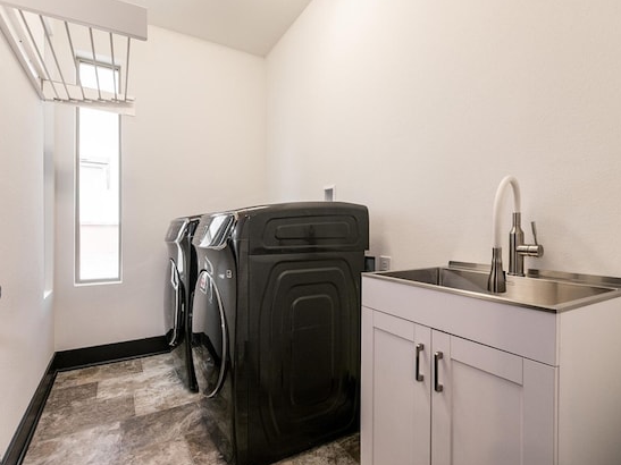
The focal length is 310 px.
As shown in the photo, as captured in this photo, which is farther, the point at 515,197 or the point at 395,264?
the point at 395,264

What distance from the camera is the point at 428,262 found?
1.60 metres

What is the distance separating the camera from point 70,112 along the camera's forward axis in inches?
95.2

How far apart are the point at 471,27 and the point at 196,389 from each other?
262cm

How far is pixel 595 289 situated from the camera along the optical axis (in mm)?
1019

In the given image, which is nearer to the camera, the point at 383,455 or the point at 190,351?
the point at 383,455

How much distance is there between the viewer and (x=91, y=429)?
1723 mm

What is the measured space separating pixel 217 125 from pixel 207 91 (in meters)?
0.34

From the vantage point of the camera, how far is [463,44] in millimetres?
1430

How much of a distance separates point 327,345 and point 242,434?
21.9 inches

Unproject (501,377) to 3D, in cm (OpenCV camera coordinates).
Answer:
(49, 37, 81)

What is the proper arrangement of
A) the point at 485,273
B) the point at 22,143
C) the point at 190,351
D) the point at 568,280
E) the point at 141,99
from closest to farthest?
the point at 568,280 → the point at 485,273 → the point at 22,143 → the point at 190,351 → the point at 141,99

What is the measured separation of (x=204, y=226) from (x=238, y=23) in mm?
2151

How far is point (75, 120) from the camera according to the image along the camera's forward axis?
8.03 feet

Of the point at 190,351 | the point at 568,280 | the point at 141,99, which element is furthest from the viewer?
the point at 141,99

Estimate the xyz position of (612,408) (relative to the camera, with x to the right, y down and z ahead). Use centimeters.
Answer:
(81, 48, 86)

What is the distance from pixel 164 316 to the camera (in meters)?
2.77

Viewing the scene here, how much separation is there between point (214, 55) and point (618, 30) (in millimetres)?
3057

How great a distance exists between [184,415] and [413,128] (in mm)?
2164

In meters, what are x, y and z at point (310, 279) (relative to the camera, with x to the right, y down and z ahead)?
(0.00, 0.23, 1.53)

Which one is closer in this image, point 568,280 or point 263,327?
point 568,280

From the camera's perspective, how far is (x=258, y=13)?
2601mm

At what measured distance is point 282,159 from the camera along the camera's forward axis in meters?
3.02
